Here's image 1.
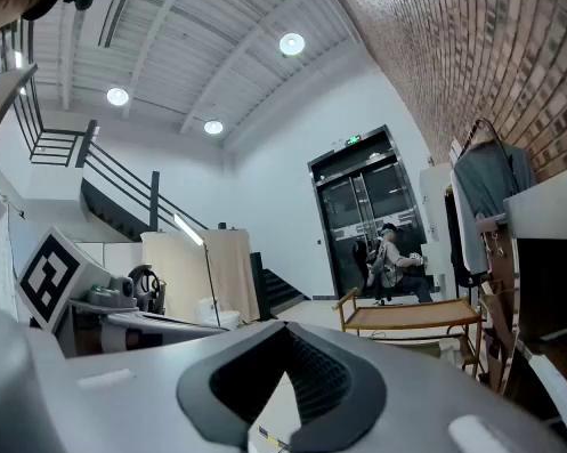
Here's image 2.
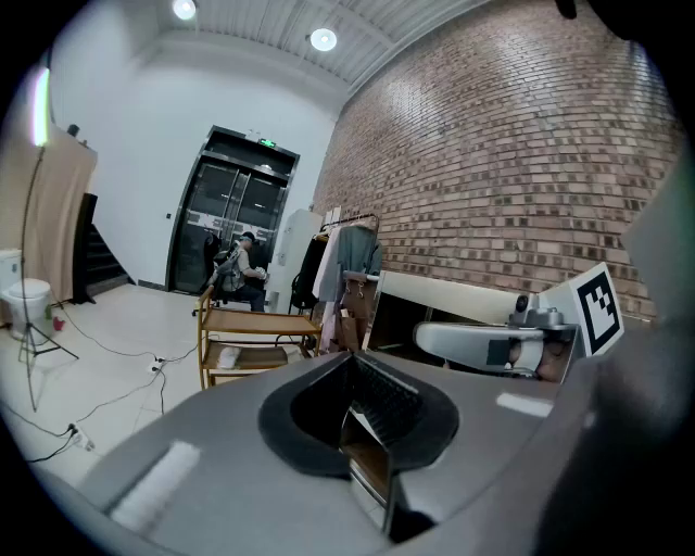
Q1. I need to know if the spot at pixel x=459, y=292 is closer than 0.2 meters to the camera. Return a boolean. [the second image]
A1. False

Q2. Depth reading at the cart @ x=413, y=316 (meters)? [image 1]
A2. About 0.67 meters

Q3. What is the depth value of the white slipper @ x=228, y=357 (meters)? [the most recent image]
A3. About 0.71 meters

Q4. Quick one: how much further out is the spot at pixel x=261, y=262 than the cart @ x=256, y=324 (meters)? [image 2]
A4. About 2.26 meters

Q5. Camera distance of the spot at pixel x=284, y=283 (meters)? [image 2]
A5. About 2.34 meters

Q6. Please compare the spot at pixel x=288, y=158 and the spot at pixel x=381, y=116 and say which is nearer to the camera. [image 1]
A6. The spot at pixel x=381, y=116

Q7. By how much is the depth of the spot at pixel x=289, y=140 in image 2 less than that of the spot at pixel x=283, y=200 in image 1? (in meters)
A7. 1.53 meters

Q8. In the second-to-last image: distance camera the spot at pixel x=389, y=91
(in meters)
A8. About 2.75 meters

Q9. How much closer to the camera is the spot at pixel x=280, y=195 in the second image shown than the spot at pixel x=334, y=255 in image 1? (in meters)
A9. 0.51 meters

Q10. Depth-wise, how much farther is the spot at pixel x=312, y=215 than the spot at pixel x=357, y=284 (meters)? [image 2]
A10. About 1.71 meters

